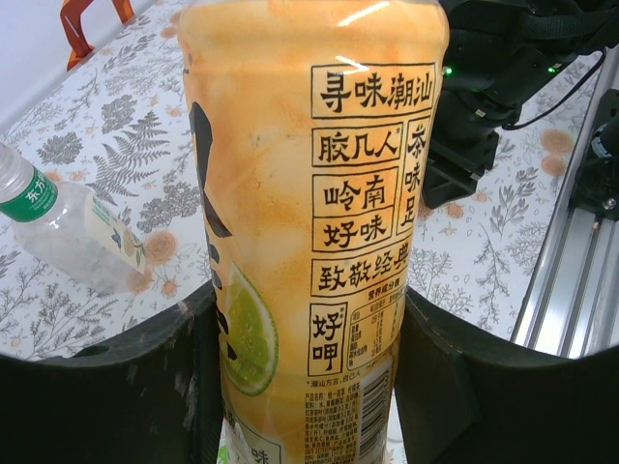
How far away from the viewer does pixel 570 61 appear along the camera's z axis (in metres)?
0.25

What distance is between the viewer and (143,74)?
22.73 inches

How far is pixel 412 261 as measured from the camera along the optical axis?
0.41m

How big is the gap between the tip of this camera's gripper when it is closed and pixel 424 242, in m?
0.30

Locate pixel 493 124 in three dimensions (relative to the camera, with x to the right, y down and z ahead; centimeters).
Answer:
(15.6, -9.0, 31.3)

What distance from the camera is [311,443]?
0.10 meters

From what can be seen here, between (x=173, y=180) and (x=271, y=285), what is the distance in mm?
441

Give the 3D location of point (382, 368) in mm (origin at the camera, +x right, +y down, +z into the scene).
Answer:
(15, 27, 75)

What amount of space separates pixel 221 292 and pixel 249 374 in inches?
0.83

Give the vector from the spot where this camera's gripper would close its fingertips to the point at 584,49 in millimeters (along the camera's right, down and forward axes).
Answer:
(177, -136, 90)

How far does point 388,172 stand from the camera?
2.92 inches

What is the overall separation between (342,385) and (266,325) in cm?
2.4

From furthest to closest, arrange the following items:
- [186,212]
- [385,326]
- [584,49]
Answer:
[186,212]
[584,49]
[385,326]

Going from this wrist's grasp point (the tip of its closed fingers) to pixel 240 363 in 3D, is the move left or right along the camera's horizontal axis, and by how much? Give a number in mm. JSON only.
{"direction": "left", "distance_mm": 18}

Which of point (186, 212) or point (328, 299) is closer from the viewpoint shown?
point (328, 299)

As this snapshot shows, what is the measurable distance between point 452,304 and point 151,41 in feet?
1.98

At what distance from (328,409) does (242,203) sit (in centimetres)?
5.4

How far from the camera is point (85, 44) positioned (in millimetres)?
626

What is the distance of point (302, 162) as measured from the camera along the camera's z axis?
69 mm

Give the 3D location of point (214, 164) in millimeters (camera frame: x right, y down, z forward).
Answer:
(-19, -14, 77)

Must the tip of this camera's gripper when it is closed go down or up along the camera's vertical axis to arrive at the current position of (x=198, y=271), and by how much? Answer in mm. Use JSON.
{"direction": "down", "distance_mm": 24}

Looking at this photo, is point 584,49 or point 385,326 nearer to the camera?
point 385,326

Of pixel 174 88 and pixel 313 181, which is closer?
pixel 313 181

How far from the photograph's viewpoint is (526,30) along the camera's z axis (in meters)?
0.23

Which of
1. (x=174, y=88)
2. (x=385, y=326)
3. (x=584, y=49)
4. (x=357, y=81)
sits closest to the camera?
(x=357, y=81)

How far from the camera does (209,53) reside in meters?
0.07

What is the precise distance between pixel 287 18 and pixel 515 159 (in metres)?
0.49
